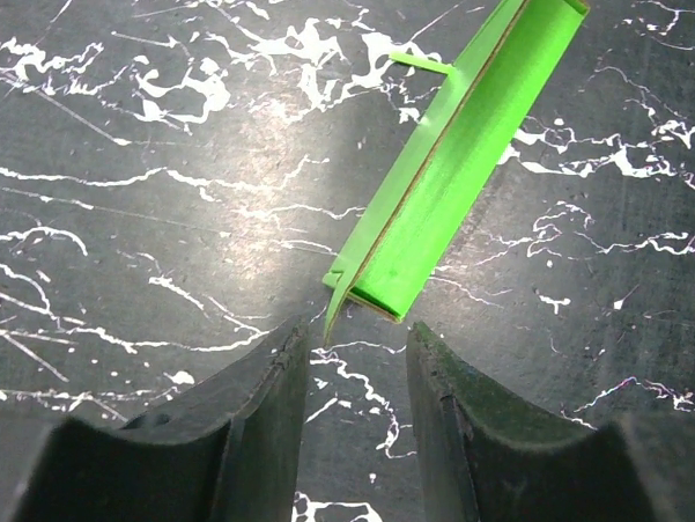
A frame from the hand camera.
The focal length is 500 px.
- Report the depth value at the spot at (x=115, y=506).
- around 4.2 cm
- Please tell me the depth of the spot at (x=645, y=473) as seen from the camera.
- around 3.0 cm
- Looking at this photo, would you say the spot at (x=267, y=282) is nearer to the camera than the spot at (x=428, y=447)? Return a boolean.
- false
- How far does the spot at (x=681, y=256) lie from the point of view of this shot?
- around 25.5 cm
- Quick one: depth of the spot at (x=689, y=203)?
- around 25.6 cm
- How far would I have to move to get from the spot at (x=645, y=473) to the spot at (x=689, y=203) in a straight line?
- around 28.1 cm
